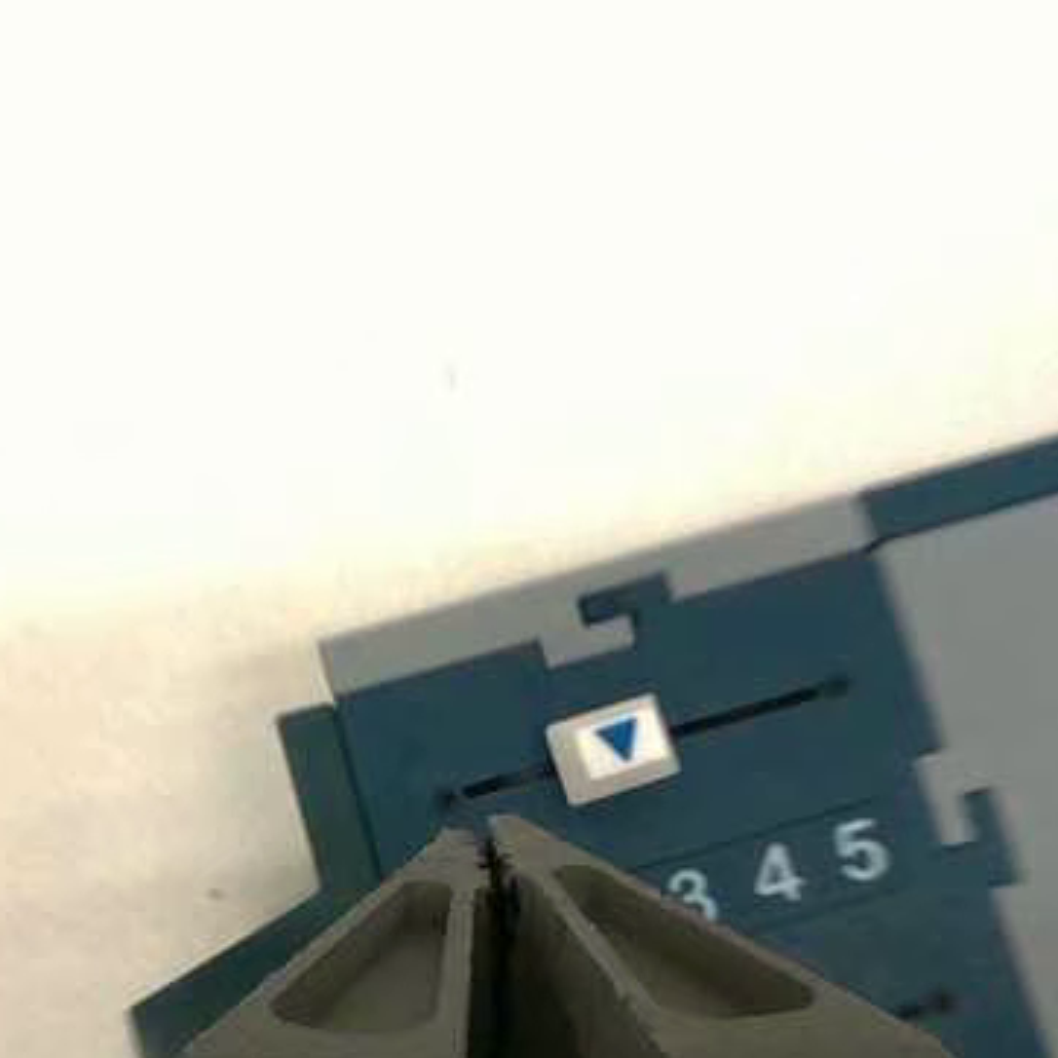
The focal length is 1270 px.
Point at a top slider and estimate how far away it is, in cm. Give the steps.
Location: (615, 746)
Opposite edges: (555, 768), (668, 730)
Size in pixels = sqrt((668 - 555)^2 + (768 - 730)^2) = 119 px
Actual size: about 2.1 cm
Depth = focal length * actual size / size in pixels = 1270 * 2.1 / 119 = 22.4 cm
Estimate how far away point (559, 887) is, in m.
0.116
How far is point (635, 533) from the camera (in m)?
0.317
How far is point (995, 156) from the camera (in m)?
0.330
